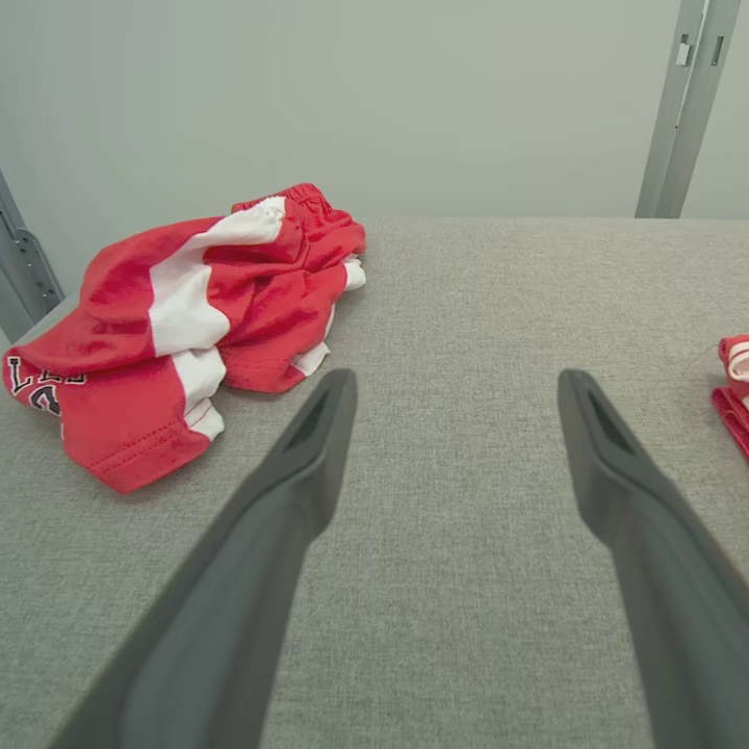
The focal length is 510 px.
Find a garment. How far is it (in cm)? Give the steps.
Position in the image: (209, 294)
Edge pixels: (132, 236), (242, 387)
Size in pixels = sqrt((242 - 132)**2 + (387 - 236)**2) = 187 px
Real size ~ 9.7 cm
Depth = focal length * real size / size in pixels = 510 * 9.7 / 187 = 26.5 cm
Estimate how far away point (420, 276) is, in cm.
37.0
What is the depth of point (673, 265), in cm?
38.1
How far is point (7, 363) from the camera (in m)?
0.243
